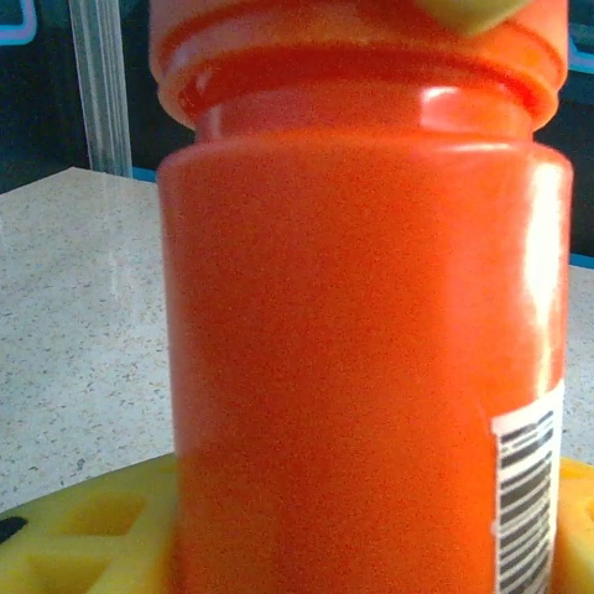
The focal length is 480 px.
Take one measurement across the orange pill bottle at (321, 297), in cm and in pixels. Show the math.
Actual size ≈ 4.8 cm
Edge pixels: (166, 297), (567, 297)
Apparent size = 567 - 166 = 401 px
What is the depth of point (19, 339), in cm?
31.4
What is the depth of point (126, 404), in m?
0.28
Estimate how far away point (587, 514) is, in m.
0.07
